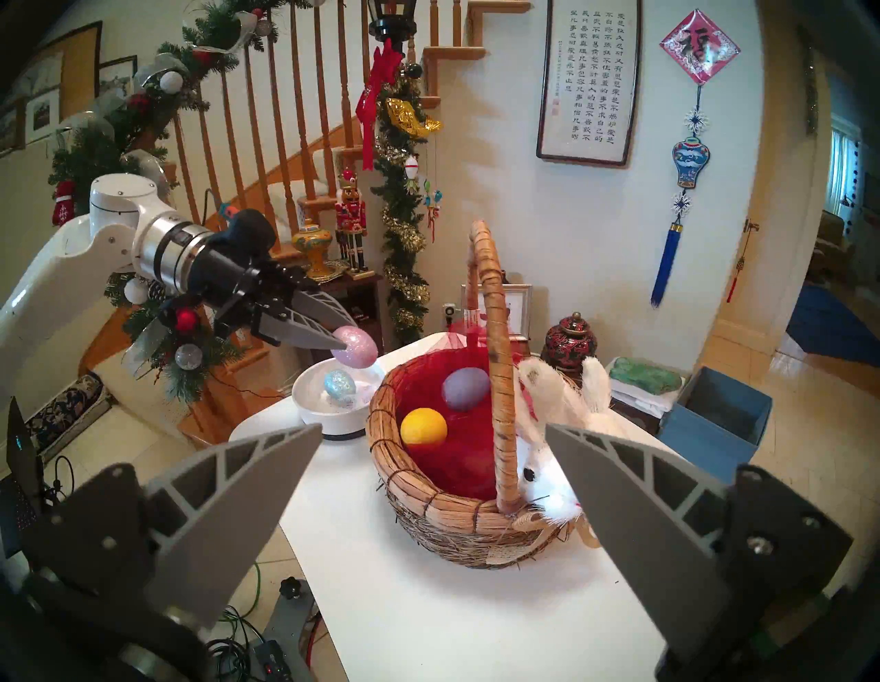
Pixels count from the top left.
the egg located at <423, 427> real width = 0.041 meters
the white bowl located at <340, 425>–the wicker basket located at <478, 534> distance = 0.251 meters
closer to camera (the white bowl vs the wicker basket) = The wicker basket
